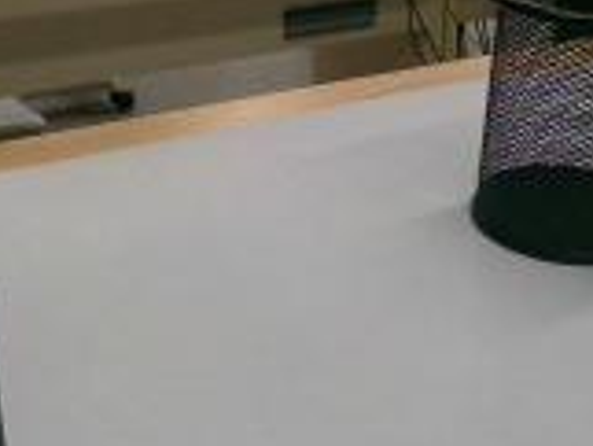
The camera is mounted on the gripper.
Given 4000mm, is the point at (75, 108) nearer the camera than that? Answer yes or no. Answer: yes
Along the viewing direction, how far away is the point at (152, 399)? Answer: It's about 249mm away.
How far away does the point at (200, 60) sit from the point where this was shot? Answer: Its depth is about 1549mm.
